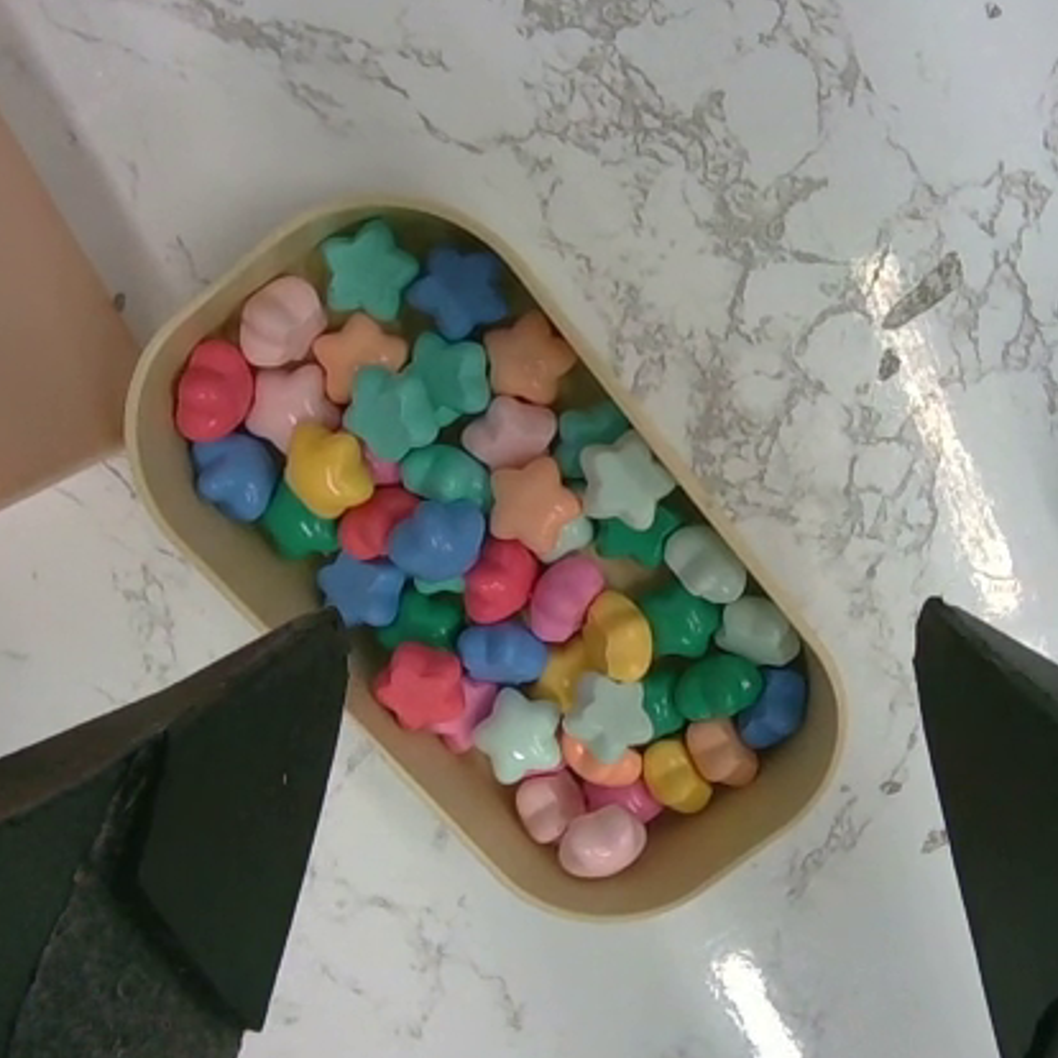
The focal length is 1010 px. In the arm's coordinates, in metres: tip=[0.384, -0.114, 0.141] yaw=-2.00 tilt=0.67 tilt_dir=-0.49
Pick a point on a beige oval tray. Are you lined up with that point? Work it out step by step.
Beige oval tray: pixel (701, 849)
Where the gripper would land if lowered vertically: (612, 496)
Error right in the image ≈ 0.023 m
Error up in the image ≈ -0.100 m
Image right, in the arm's axes = (cos(yaw), sin(yaw)) = (cos(-2.00), sin(-2.00)) = (-0.416, -0.909)
Image up, in the arm's axes = (-sin(yaw), cos(yaw)) = (0.909, -0.416)
Move = error right × image right + error up × image up = 0.023 × (-0.416, -0.909) + (-0.100) × (0.909, -0.416) = (-0.100, 0.021) m
Goal = tip + move = (0.384, -0.114) + (-0.100, 0.021) = (0.284, -0.093) m
Length of the move = √((-0.100)² + 0.021²) = 0.102 m
Lined up (within 0.02 m)? 0.102 ≥ 0.02, so no
